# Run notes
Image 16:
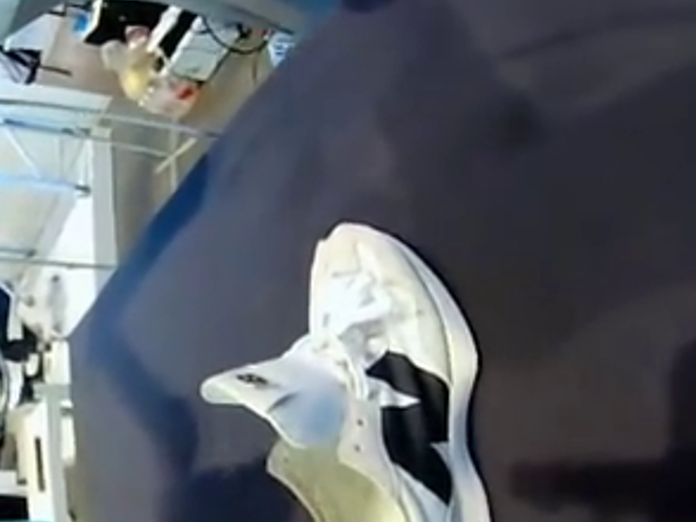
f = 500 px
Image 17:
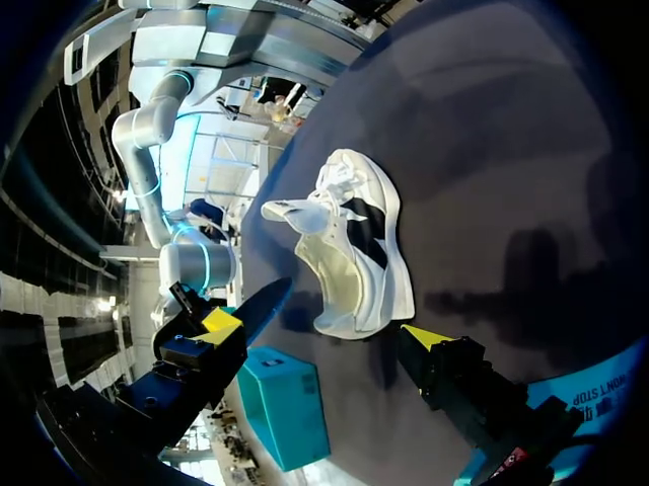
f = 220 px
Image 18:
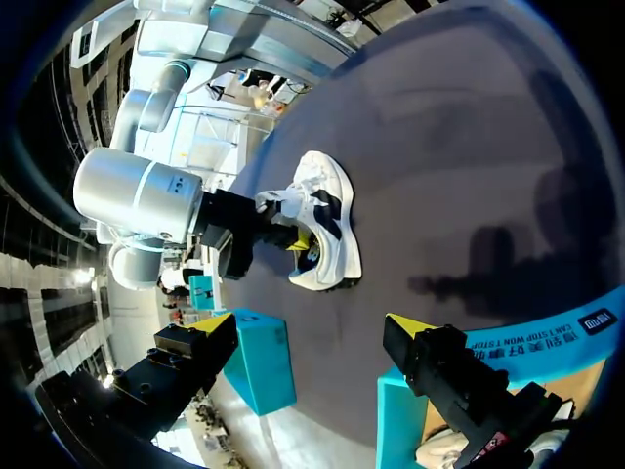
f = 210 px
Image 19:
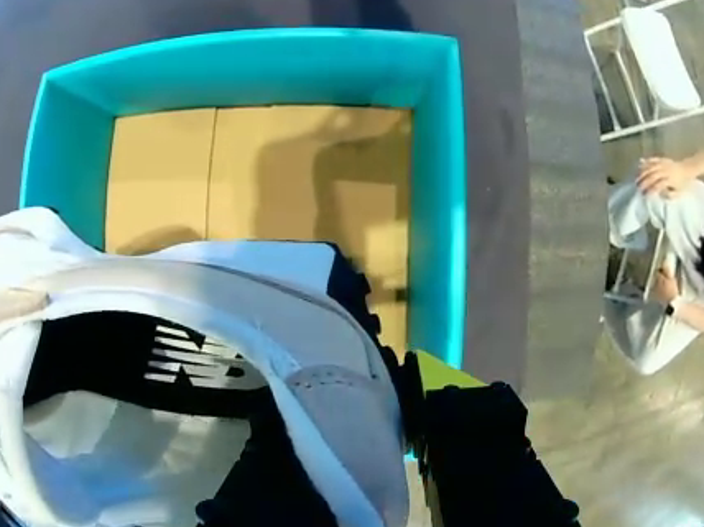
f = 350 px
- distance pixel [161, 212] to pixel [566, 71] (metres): 0.514
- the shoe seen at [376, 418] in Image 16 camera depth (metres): 0.281
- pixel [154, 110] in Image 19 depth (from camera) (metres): 0.322
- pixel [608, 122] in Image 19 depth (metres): 1.060
